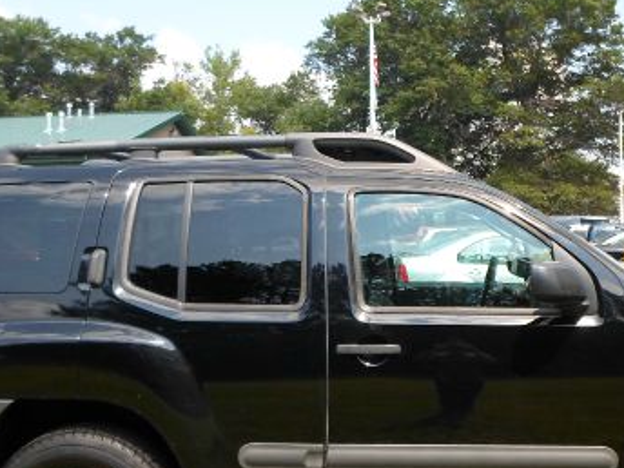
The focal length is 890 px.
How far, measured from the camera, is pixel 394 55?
5956cm

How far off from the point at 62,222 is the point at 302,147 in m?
1.09

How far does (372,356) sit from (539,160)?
54193 mm

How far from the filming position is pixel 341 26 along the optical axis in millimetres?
64750

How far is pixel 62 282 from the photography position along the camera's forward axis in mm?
3913

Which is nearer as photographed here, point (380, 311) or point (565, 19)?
point (380, 311)

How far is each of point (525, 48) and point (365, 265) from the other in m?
56.8

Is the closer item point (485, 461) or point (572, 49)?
point (485, 461)

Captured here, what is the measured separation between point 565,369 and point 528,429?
0.28 meters

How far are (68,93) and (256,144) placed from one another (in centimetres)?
8186

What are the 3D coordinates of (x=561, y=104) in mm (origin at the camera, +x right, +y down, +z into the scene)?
(16088, -8390, 56334)

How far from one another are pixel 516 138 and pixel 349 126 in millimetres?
11809

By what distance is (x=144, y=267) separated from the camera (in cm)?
390

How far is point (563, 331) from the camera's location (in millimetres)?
3558

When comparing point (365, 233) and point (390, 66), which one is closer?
point (365, 233)

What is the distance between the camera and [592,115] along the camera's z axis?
181 ft

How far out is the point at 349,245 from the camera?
12.4 feet

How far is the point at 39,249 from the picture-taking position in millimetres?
3975

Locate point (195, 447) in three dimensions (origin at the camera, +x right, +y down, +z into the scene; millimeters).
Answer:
(-478, 879, 3746)

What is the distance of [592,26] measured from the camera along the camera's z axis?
5677cm

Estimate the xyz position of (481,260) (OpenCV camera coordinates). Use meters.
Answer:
(0.72, 0.11, 3.75)
